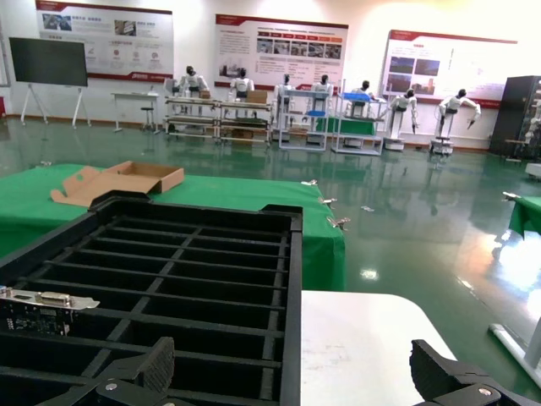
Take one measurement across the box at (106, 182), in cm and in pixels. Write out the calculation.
True size: about 45.3 cm
Opposite edges: (50, 194), (181, 168)
Apparent size = sqrt((181 - 50)^2 + (194 - 168)^2) = 134 px
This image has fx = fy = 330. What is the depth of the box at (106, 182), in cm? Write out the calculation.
Depth = focal length * true size / apparent size = 330 * 45.3 / 134 = 111.6 cm
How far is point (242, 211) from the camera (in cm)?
54.4
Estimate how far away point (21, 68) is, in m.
5.481
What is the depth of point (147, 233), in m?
0.503
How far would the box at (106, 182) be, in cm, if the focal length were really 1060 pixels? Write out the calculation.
Depth = focal length * true size / apparent size = 1060 * 45.3 / 134 = 358.3 cm
